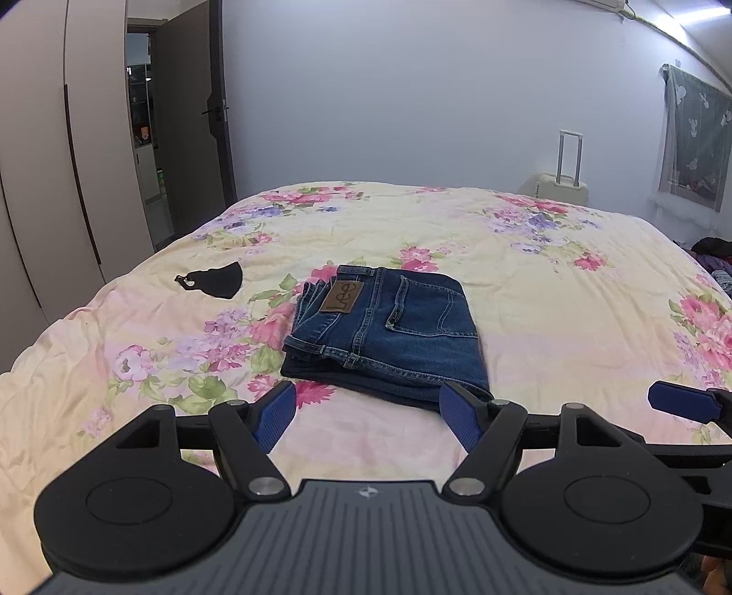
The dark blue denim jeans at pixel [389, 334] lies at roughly 0.44 meters from the camera.
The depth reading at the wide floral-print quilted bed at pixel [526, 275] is 0.65 meters.
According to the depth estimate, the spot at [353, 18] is 1.72 meters from the camera.
